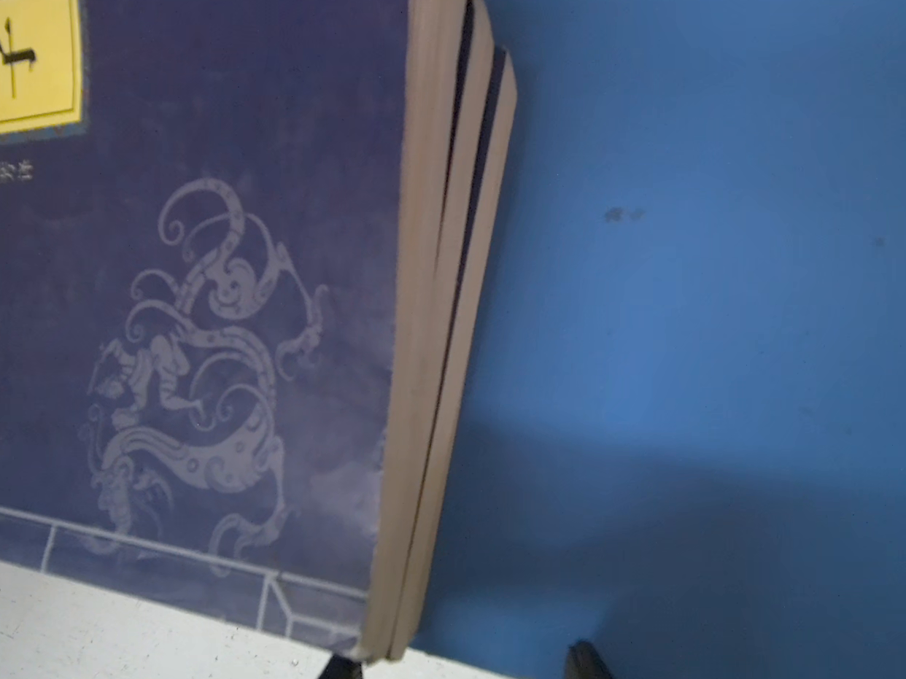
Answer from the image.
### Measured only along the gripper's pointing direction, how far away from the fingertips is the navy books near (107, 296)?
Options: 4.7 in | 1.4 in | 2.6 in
1.4 in

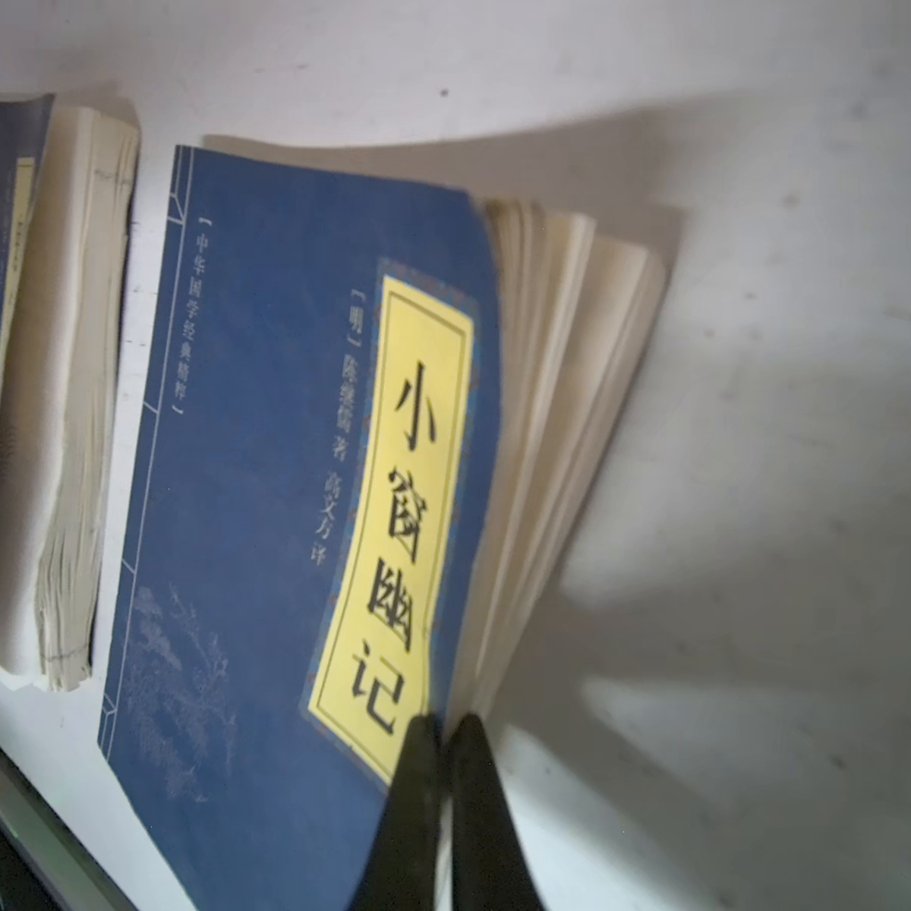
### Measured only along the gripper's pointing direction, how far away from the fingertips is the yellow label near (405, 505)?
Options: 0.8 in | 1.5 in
0.8 in

